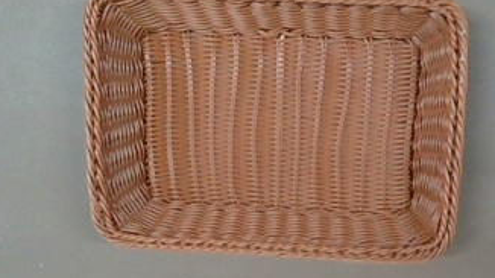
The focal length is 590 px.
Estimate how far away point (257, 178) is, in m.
0.607
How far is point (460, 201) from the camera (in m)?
0.606
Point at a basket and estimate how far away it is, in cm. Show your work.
Location: (266, 119)
Edge pixels: (87, 112), (462, 129)
Size in the image = √((462 - 87)² + (129 - 112)²) = 375 px
Real size ≈ 34.4 cm
Depth = focal length × real size / size in the image = 590 × 34.4 / 375 = 54.1 cm
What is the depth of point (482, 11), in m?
0.575
